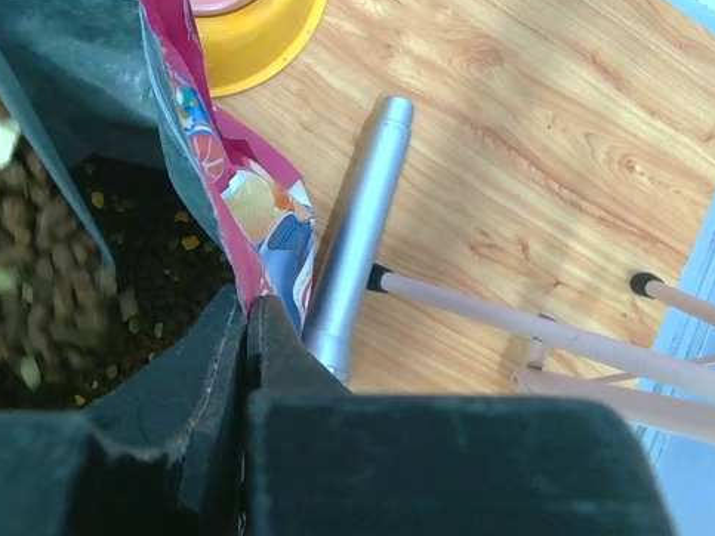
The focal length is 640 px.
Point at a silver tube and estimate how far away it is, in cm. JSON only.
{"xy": [375, 171], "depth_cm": 45.1}
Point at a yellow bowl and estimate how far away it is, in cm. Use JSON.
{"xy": [252, 37], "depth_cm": 43.5}
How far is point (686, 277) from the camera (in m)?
0.537
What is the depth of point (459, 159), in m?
0.496
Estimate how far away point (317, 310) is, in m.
0.434
